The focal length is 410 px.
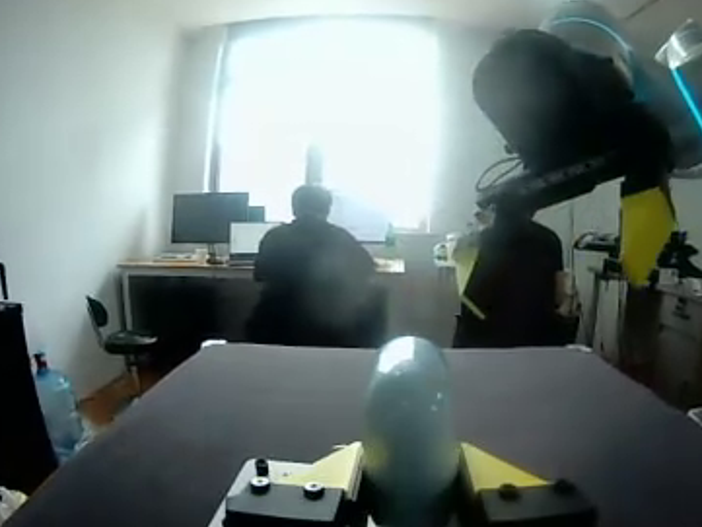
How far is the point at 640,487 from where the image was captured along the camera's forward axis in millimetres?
244

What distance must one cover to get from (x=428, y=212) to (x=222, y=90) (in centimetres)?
186.5

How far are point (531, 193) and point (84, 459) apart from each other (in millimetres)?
446

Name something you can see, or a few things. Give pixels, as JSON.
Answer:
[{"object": "earbud case", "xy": [409, 436]}]

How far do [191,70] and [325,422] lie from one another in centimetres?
325.8

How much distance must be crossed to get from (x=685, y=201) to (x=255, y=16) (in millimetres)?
3520

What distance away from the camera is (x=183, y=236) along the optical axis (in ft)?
8.672

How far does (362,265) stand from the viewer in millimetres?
1880

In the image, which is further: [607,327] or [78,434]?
[607,327]

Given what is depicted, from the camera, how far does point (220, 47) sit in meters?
2.833

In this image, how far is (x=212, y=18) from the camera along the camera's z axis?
2.650 meters

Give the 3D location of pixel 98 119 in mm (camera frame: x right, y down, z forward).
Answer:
(-1550, -878, 2024)

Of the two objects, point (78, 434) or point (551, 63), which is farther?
point (78, 434)

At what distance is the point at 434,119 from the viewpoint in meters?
2.724

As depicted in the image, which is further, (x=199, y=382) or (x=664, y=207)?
(x=199, y=382)

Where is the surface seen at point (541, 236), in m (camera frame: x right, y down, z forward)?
(0.797, -0.125, 1.592)

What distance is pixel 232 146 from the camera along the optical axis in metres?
2.923

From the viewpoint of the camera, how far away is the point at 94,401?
6.361ft
